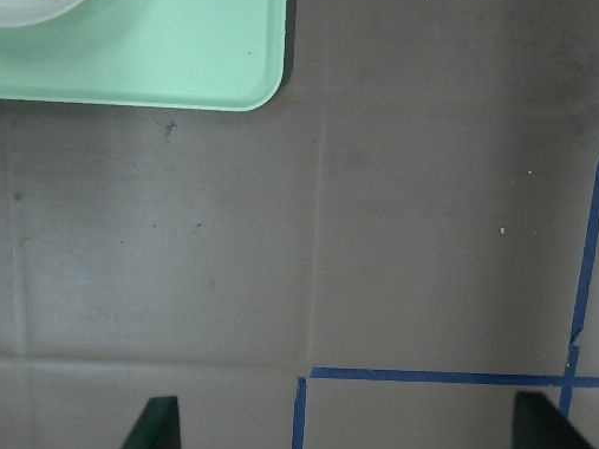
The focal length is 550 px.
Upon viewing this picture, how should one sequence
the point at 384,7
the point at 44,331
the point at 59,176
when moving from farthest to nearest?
1. the point at 44,331
2. the point at 59,176
3. the point at 384,7

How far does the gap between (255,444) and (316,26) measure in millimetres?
363

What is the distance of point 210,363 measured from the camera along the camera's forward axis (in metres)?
0.480

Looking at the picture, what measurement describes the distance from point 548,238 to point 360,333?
0.578 feet

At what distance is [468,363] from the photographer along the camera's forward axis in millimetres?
481

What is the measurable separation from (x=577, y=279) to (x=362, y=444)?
0.237 m

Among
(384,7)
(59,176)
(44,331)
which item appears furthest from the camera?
(44,331)

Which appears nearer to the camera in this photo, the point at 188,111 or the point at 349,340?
the point at 188,111

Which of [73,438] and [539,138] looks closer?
[539,138]

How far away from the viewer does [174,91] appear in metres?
0.426

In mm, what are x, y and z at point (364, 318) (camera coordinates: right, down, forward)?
(56, 80, 471)

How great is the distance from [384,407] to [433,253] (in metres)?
0.146

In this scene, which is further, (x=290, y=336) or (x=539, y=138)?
(x=290, y=336)

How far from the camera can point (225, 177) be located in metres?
0.443

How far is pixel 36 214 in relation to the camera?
44.8 centimetres

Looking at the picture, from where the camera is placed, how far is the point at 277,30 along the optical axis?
0.415 metres

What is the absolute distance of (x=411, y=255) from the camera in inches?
18.05

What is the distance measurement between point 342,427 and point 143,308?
0.204 metres

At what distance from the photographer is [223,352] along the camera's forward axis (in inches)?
18.81

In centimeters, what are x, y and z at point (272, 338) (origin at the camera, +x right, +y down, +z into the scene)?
(-2.3, 9.8, 47.5)

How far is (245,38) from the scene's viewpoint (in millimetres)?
417

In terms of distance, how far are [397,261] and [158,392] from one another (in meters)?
0.238

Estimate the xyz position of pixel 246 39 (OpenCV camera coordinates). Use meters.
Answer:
(-0.041, -0.142, 0.417)
